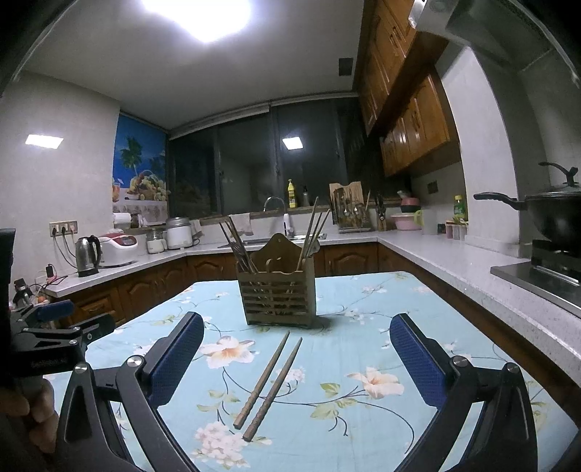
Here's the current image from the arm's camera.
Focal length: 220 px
**Question:** Camera distance of the spot at (172, 402)?
[a] 0.58 m
[b] 0.21 m
[c] 0.35 m
**Answer:** b

**Question:** What's the range from the camera to the spot at (171, 277)?
[a] 0.42 m
[b] 2.64 m
[c] 1.43 m
[d] 0.78 m
**Answer:** c

**Question:** What's the distance to the spot at (384, 412) from the camera position?
[a] 0.18 m
[b] 0.27 m
**Answer:** a

**Question:** Determine the additional camera distance of the spot at (197, 269) over the spot at (308, 427).
[a] 1.45 m
[b] 0.97 m
**Answer:** a

**Question:** How far is the spot at (333, 163) from me, looking through this camera?
[a] 2.04 m
[b] 4.23 m
**Answer:** a

**Question:** distance the spot at (384, 412) and the spot at (172, 402)
[a] 0.26 m
[b] 0.40 m
**Answer:** a

